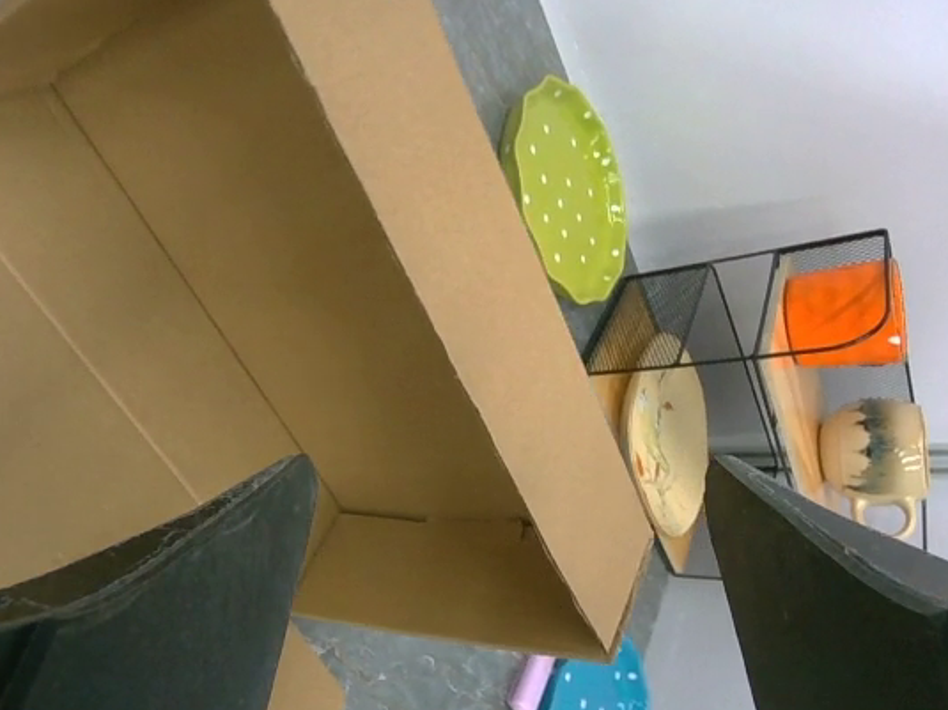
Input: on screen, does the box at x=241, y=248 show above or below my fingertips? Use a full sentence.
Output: The box at x=241, y=248 appears above the fingertips in the picture.
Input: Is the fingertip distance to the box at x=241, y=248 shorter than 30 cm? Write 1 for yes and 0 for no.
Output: 1
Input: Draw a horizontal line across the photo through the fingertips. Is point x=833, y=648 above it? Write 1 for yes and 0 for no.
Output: 0.
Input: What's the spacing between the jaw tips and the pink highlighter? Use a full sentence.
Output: Right now, the pink highlighter is 40.8 cm from the gripper tips.
